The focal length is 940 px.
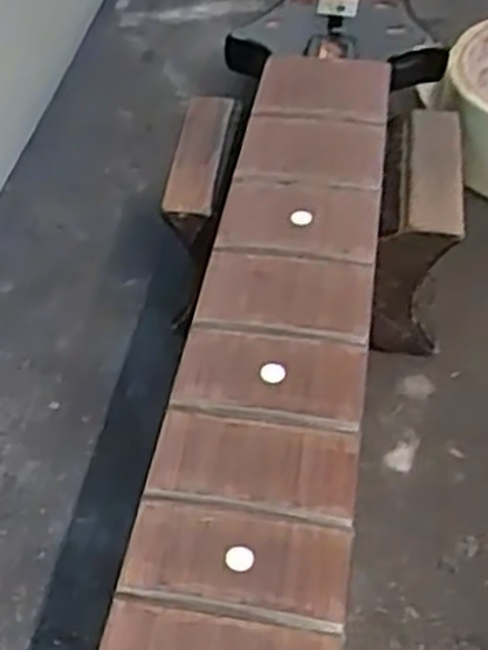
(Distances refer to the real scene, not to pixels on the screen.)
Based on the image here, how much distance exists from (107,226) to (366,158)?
5.14 inches

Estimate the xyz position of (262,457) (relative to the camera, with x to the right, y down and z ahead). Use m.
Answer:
(0.004, 0.032, 0.224)

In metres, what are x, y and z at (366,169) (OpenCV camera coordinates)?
(0.037, -0.047, 0.295)

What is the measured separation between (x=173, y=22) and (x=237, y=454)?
1.107 ft

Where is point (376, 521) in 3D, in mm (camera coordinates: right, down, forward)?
(41, 62, 296)

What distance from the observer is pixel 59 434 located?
31.4cm

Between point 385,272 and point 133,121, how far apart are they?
177 millimetres

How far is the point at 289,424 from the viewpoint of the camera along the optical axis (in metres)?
0.231

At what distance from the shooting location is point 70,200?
0.399m

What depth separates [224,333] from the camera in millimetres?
252

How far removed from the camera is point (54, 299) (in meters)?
0.360

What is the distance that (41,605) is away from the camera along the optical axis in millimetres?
271

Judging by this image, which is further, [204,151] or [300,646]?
[204,151]

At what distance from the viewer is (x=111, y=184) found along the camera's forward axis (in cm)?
40.8

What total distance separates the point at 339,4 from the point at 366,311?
202 mm

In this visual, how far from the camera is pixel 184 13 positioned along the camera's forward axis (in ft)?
1.659

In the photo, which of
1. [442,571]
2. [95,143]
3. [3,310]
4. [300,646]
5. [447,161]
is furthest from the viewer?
[95,143]

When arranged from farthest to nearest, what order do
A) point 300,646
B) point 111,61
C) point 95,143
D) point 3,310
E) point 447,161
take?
point 111,61 > point 95,143 > point 3,310 > point 447,161 > point 300,646

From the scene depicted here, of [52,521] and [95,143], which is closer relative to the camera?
[52,521]

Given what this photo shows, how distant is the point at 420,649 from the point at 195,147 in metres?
0.178

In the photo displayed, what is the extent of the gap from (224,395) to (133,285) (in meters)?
0.135

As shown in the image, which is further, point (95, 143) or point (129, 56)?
point (129, 56)

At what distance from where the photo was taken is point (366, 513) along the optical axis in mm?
299
